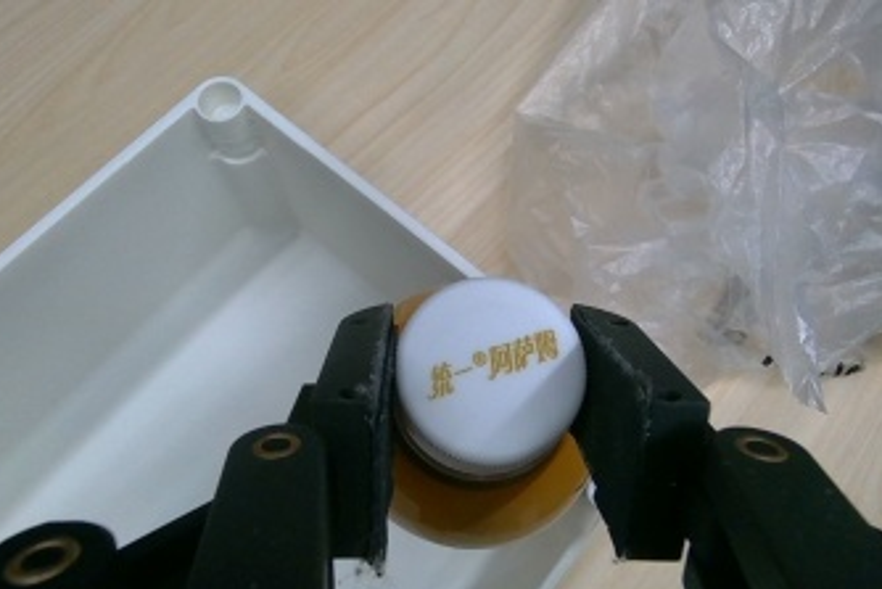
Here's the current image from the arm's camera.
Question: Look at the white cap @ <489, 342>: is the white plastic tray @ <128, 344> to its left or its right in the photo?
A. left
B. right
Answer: A.

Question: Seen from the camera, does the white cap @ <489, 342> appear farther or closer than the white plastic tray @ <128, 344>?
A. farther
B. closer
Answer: B.

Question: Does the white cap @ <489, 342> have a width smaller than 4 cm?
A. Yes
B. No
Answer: A.

